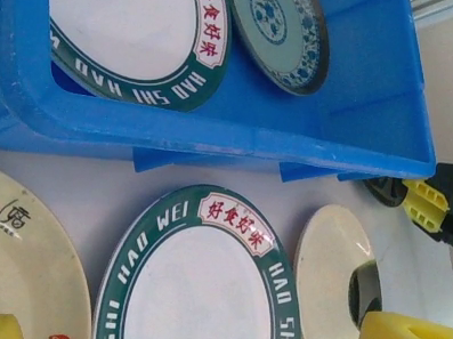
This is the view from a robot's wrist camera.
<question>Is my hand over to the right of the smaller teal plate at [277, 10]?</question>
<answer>no</answer>
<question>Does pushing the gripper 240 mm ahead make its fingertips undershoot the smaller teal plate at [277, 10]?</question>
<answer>yes</answer>
